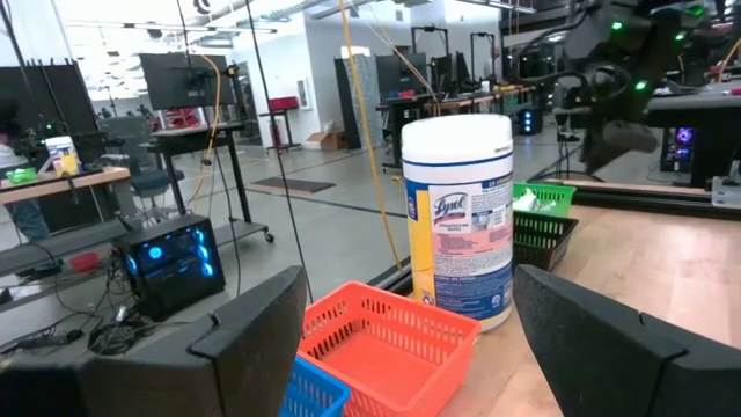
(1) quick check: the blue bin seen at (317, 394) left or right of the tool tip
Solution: left
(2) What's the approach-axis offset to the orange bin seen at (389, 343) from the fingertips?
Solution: 21.4 cm
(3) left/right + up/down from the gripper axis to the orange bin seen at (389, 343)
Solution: 0.5 cm right / 19.8 cm down
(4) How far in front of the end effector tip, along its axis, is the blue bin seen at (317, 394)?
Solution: 11.2 cm
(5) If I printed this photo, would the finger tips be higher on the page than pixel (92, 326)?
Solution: yes
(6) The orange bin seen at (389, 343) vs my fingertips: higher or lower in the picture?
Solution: lower
